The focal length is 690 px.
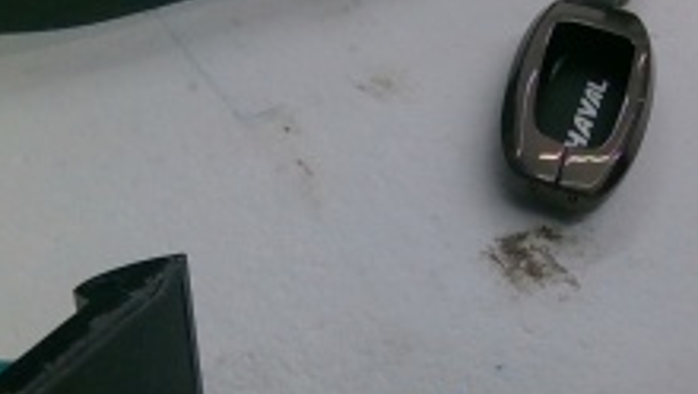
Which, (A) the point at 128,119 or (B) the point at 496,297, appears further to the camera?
(A) the point at 128,119

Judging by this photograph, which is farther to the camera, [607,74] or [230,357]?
[607,74]

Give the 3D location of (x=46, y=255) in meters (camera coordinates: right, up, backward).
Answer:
(-0.069, -0.014, -0.168)

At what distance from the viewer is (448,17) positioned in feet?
0.786

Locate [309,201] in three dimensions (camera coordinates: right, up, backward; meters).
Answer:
(-0.010, -0.001, -0.181)

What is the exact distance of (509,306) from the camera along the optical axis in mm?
160

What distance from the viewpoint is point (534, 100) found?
0.186m

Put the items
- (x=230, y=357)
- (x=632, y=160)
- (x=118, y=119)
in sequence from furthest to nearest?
(x=118, y=119) > (x=632, y=160) > (x=230, y=357)

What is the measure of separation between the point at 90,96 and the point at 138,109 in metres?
0.014

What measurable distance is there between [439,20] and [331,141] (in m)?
0.071

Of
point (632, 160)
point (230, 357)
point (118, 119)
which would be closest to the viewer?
point (230, 357)

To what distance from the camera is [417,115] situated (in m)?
0.204

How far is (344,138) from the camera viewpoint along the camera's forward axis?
19.7 cm

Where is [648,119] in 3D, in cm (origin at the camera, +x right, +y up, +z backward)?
(9.4, 2.5, -20.8)

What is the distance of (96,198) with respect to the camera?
0.179 meters

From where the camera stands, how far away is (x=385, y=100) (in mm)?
209

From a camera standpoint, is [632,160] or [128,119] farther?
[128,119]

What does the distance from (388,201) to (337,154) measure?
22 mm

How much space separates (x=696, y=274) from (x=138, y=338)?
0.143 metres

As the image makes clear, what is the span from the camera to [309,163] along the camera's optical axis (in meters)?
0.190

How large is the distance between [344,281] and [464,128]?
0.065 metres

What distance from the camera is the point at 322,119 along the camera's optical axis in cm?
20.2

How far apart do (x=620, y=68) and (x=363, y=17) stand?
0.086 meters
